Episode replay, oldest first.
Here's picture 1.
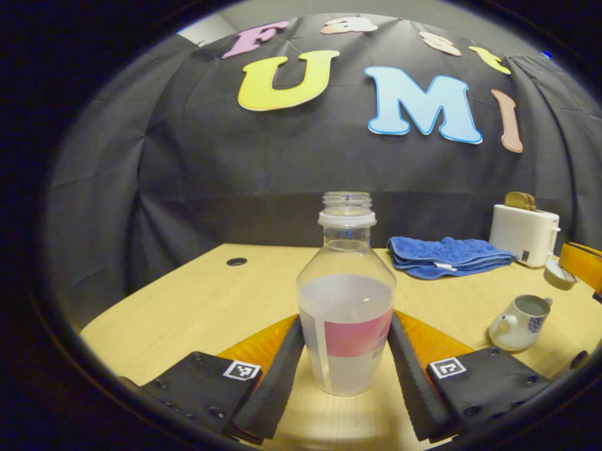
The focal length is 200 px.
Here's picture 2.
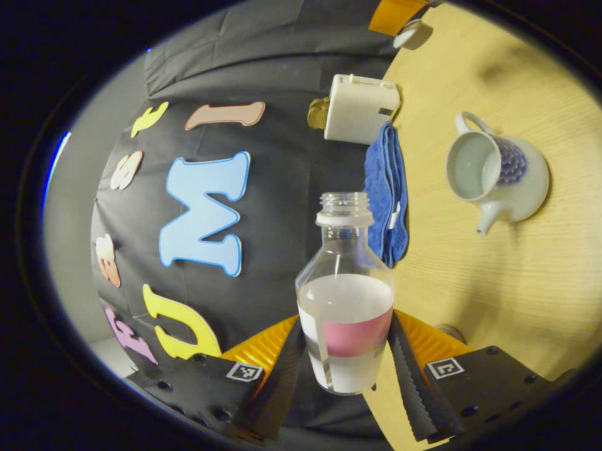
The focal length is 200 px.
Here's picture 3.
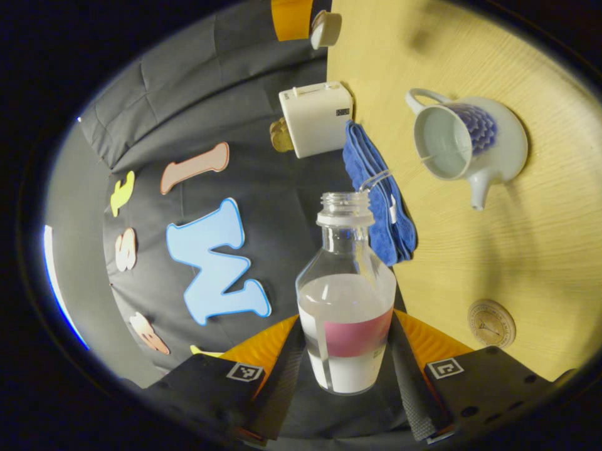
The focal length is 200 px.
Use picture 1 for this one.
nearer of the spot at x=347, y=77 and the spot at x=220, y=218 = The spot at x=347, y=77.
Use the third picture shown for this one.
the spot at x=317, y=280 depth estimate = 10 cm.
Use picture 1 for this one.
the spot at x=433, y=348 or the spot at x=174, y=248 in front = The spot at x=433, y=348.
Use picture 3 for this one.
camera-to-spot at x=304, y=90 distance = 39 cm.
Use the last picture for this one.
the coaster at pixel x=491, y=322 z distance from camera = 16 cm.
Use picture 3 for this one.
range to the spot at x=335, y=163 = 57 cm.
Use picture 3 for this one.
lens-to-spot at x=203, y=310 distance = 55 cm.
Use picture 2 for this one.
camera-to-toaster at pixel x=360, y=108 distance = 39 cm.
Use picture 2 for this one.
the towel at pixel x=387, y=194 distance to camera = 39 cm.
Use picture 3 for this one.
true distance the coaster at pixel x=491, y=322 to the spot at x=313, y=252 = 46 cm.
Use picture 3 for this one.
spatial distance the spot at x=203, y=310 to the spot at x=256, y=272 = 26 cm.
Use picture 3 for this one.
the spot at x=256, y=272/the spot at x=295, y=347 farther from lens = The spot at x=256, y=272.
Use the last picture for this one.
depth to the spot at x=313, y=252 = 54 cm.
